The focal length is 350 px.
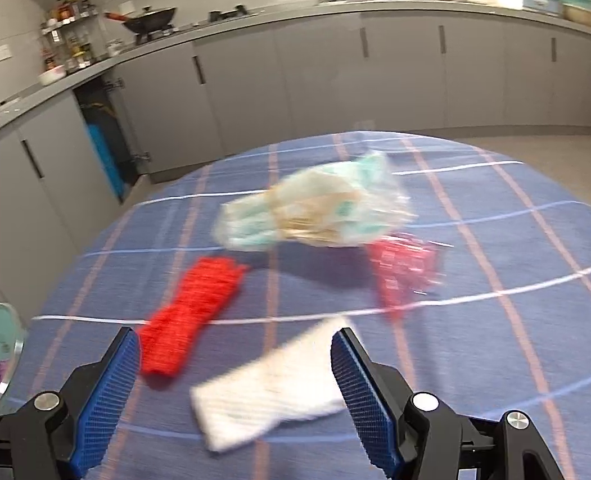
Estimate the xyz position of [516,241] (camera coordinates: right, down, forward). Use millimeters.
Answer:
(204, 0, 271)

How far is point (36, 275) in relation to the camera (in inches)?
33.95

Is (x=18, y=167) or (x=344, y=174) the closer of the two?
(x=344, y=174)

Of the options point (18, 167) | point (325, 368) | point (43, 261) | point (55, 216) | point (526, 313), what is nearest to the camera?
point (325, 368)

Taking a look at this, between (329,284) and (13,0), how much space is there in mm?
2326

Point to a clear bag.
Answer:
(312, 208)

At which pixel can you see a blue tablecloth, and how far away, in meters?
[515,383], 0.174 meters

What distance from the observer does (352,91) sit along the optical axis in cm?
162.1

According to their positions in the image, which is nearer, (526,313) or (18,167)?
(526,313)

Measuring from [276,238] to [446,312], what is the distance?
145 millimetres

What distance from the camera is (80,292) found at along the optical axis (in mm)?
283

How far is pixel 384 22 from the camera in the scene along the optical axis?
139.7 centimetres

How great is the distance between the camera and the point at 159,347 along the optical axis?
8.07 inches

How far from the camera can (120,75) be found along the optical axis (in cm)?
145.8

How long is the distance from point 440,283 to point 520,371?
97 millimetres

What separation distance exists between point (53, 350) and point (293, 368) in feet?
0.664

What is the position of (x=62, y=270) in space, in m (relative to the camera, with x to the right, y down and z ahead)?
(-0.795, 0.103, 1.000)

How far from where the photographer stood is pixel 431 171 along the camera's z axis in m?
0.378

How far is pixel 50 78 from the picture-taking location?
49.03 inches

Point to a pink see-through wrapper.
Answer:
[402, 270]
